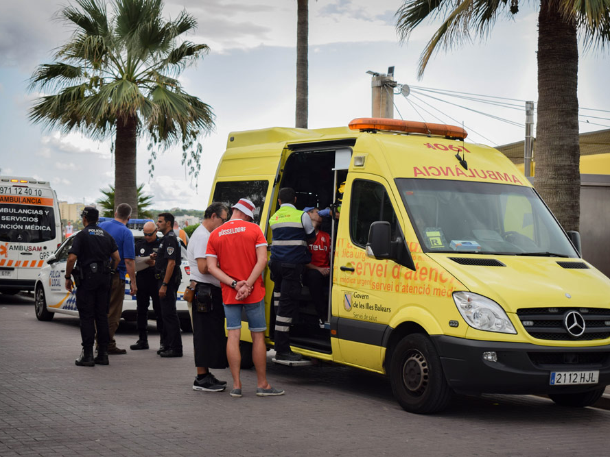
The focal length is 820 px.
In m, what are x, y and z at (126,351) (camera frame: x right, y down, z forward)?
(-2.50, 1.72, 11.53)

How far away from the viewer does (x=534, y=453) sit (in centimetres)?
607

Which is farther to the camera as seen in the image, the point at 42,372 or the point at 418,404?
the point at 42,372

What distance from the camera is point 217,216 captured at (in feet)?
29.0

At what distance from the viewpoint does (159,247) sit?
1091 centimetres

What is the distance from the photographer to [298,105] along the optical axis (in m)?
19.5

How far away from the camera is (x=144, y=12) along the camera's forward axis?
69.1 ft

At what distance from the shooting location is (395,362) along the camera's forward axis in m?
7.58

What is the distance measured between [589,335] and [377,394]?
7.76 feet

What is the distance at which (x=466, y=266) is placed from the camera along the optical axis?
720 centimetres

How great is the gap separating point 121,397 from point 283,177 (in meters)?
3.45

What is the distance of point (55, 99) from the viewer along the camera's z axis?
20957mm

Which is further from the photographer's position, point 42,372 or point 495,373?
point 42,372

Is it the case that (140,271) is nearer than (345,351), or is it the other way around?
(345,351)

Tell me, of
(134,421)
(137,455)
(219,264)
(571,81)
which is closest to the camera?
(137,455)

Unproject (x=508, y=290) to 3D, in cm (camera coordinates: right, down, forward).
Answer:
(171, 52, 693)

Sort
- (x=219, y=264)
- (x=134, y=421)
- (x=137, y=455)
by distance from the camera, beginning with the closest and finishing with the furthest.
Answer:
(x=137, y=455), (x=134, y=421), (x=219, y=264)

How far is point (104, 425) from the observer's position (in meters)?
6.64

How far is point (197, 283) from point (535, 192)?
3.68 metres

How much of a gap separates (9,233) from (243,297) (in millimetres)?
12936

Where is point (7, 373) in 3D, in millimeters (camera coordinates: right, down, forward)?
(-3285, 1601, 9120)

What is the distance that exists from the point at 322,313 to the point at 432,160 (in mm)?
2187

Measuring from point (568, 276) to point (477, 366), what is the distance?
1.29 meters
